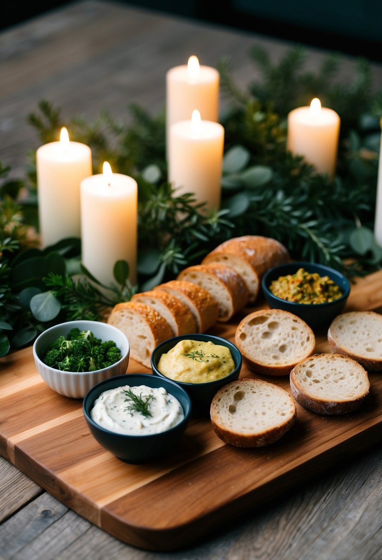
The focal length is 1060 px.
the bread slice located at (x=251, y=413)–the black ceramic bowl located at (x=132, y=442) distance (millimeters) = 142
the white ceramic bowl located at (x=80, y=378) width (real) (millimeters) = 100
the bread slice located at (x=251, y=413) measured width (millimeters) = 87
